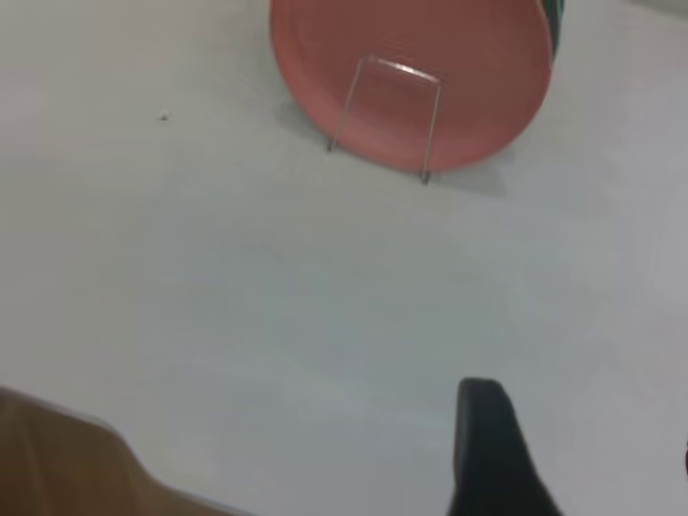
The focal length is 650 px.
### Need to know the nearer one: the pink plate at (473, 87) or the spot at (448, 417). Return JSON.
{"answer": "spot at (448, 417)"}

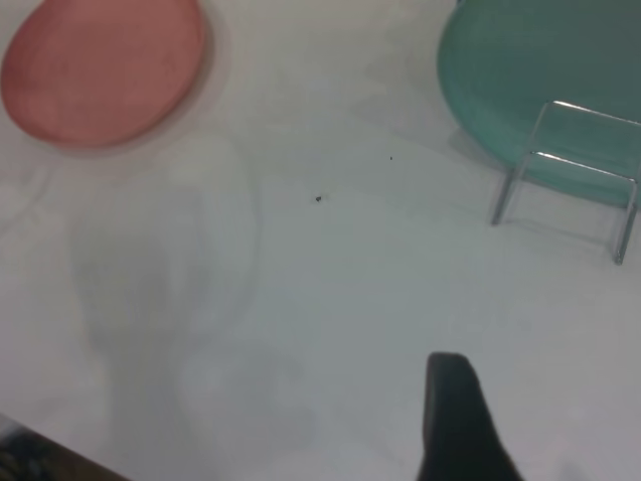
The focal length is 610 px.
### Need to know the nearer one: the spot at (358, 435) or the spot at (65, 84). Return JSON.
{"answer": "spot at (358, 435)"}

